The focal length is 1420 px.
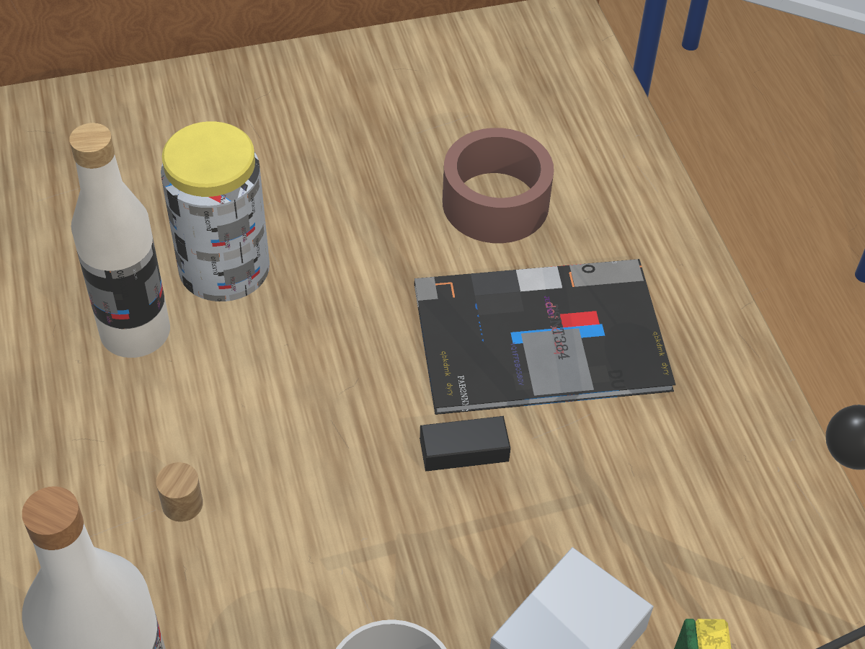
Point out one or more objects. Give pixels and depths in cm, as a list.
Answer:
- cylinder (179, 492): 108.2 cm
- bottle (116, 250): 109.3 cm

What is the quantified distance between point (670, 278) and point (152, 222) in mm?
471

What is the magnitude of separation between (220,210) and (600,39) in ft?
1.678

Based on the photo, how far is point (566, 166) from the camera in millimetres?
1350

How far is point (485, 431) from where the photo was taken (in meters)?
1.138

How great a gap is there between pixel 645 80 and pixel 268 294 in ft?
2.943

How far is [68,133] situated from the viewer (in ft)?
4.463

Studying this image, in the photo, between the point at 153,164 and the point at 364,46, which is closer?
the point at 153,164

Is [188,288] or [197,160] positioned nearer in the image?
[197,160]

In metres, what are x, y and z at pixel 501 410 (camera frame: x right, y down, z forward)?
(0.057, 0.071, 1.178)

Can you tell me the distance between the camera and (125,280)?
1.123m

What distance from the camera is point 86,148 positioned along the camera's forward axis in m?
1.029

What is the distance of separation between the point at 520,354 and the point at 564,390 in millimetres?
51

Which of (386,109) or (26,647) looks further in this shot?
(386,109)

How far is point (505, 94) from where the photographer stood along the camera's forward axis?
4.622ft

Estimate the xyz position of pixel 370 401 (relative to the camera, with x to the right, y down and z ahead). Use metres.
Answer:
(-0.051, 0.064, 1.180)

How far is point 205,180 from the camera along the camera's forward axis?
112.5 centimetres

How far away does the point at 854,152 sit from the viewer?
224.4cm
